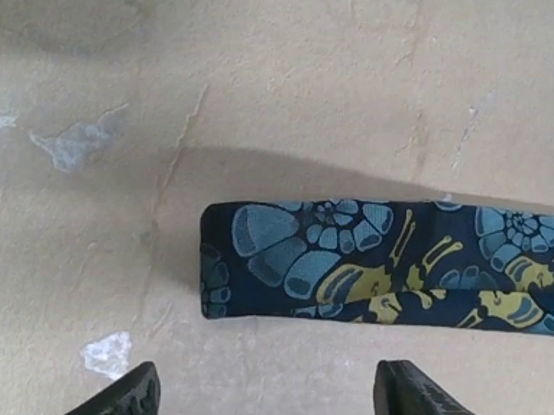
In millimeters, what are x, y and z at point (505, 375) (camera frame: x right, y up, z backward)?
(102, -74, -265)

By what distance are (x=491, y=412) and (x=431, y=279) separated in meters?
0.082

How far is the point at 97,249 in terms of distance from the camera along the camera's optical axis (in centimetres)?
20.3

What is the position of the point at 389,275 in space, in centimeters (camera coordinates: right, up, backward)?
(3.8, -2.3, -20.8)

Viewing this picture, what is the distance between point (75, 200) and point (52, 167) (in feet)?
0.039

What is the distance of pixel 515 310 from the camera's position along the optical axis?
0.254 metres

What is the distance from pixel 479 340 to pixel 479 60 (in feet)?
0.377

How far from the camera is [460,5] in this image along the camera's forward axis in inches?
9.36

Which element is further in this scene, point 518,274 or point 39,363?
point 518,274

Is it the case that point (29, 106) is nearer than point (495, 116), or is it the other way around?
point (29, 106)

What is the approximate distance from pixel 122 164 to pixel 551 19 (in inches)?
7.04

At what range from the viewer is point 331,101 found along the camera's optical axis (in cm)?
22.5

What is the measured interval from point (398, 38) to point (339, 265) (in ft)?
0.305

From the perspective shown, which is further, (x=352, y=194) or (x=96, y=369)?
(x=352, y=194)

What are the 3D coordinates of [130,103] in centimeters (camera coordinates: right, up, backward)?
(-4.6, 3.2, -20.2)

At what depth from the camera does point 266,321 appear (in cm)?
22.5

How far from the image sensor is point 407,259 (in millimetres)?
215

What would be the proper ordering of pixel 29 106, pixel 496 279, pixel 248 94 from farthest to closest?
pixel 496 279, pixel 248 94, pixel 29 106

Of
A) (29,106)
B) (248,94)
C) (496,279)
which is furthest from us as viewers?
(496,279)

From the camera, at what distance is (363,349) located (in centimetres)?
23.9

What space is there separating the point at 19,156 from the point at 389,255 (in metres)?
0.119

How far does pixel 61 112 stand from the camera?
19.6cm

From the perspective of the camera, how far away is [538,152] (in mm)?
257
